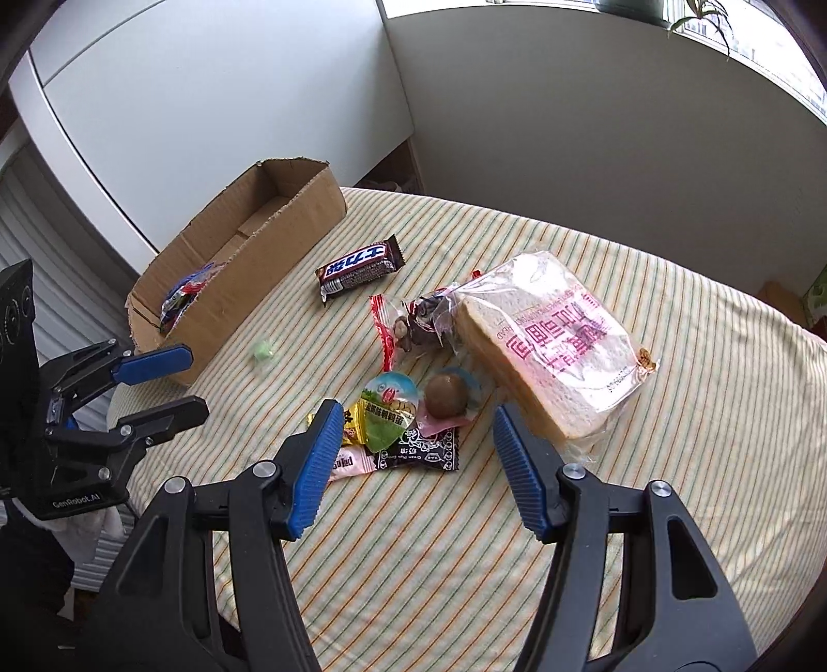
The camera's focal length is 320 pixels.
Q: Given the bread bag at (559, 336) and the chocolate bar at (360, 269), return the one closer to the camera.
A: the bread bag
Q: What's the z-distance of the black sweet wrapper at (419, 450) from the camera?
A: 17cm or so.
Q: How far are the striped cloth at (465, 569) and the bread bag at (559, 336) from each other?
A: That's roughly 14cm.
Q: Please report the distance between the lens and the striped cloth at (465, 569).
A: Around 13cm.
